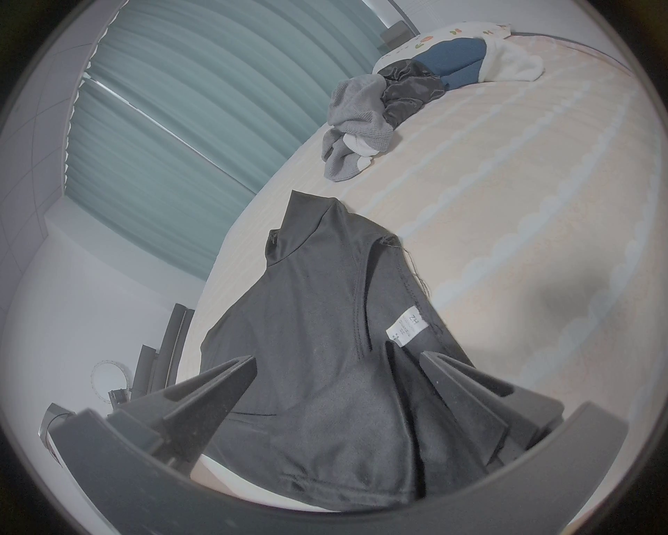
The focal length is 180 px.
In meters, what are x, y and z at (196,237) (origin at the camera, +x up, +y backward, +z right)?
(0.359, -1.772, -1.595)

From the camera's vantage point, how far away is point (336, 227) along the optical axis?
245 millimetres

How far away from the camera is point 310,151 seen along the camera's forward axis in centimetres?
68.1

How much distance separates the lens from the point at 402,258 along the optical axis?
0.159 m

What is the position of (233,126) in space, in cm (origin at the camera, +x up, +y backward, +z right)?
(108.6, -105.4, -77.2)

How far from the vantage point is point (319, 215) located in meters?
0.285

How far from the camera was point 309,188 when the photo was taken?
43.1 centimetres

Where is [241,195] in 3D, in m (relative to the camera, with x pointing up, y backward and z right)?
(0.681, -1.521, -0.863)

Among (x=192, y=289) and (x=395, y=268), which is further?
(x=192, y=289)

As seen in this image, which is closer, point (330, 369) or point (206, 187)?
point (330, 369)

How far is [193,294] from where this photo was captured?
2105 millimetres

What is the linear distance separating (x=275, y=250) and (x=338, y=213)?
16.7 cm

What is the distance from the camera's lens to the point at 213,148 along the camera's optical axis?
3.752 feet

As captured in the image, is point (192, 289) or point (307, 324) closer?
point (307, 324)

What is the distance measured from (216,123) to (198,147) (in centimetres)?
25.7

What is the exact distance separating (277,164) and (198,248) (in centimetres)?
144.0

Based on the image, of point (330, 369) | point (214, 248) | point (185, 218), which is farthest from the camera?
point (214, 248)

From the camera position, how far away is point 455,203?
14.6 cm

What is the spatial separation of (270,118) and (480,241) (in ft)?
5.174

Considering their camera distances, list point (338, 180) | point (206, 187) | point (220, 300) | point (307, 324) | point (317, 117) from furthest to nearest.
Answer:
point (206, 187)
point (317, 117)
point (220, 300)
point (338, 180)
point (307, 324)

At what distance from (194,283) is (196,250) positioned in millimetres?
592

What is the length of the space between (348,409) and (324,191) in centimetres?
36.0

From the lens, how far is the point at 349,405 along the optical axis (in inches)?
4.87
